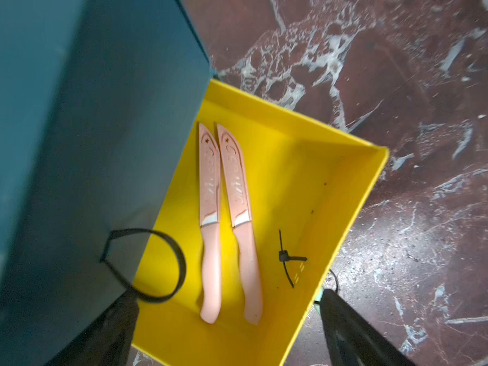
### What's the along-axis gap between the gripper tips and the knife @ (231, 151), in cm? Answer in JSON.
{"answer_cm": 11.4}

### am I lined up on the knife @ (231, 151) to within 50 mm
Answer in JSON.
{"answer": true}

